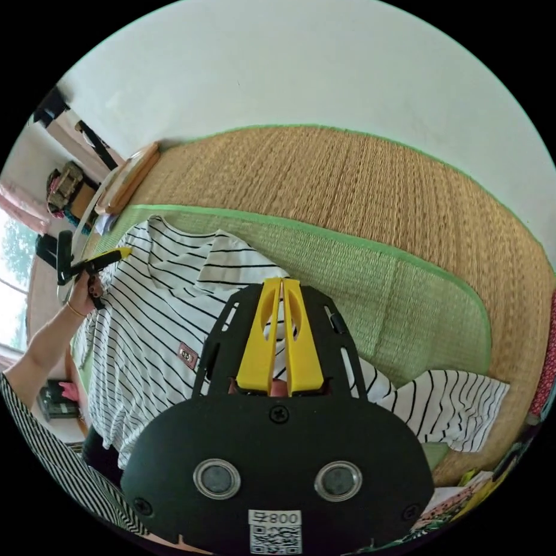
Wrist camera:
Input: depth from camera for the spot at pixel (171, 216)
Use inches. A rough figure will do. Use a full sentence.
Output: The spot at pixel (171, 216) lies at roughly 16 in from the camera.
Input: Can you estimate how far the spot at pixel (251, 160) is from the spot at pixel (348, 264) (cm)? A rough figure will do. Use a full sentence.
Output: The direct distance between the spot at pixel (348, 264) and the spot at pixel (251, 160) works out to 35 cm.
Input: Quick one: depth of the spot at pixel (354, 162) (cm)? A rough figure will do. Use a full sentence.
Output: The spot at pixel (354, 162) lies at roughly 30 cm from the camera.
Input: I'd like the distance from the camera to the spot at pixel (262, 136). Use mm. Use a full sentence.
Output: The spot at pixel (262, 136) appears at a camera distance of 398 mm.
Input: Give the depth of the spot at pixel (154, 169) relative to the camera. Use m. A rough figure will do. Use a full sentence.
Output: In this image, the depth of the spot at pixel (154, 169) is roughly 0.56 m.
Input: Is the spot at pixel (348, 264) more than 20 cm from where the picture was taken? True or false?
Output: true
